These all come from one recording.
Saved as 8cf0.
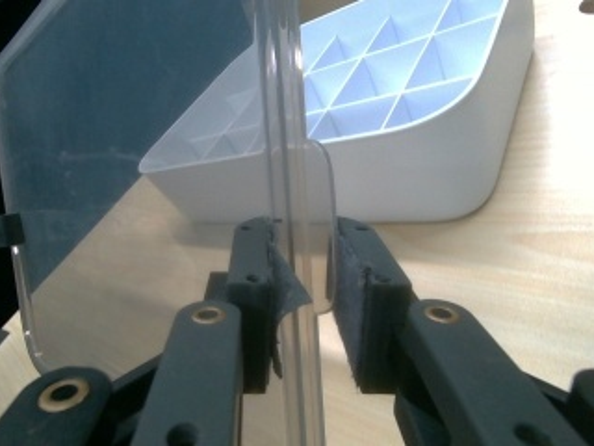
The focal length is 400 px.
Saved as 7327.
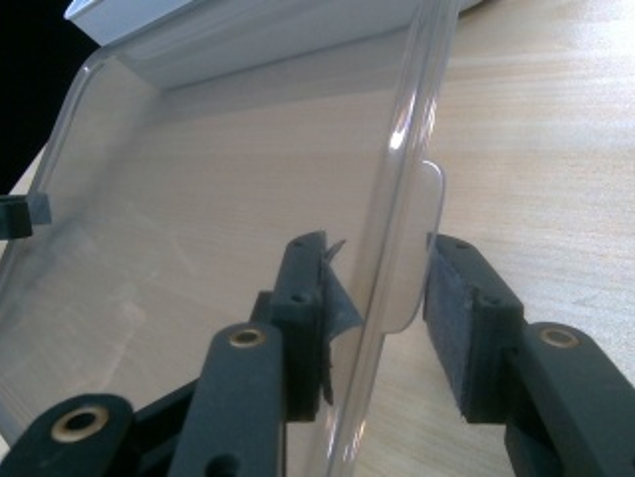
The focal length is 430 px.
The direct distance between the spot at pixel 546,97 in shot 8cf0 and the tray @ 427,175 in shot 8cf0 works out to 5.4 in.
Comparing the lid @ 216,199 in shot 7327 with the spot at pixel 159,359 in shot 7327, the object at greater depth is the lid @ 216,199 in shot 7327.
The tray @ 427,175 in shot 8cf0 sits 9.4 in from the camera.
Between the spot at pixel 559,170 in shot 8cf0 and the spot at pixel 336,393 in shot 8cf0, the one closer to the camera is the spot at pixel 336,393 in shot 8cf0.
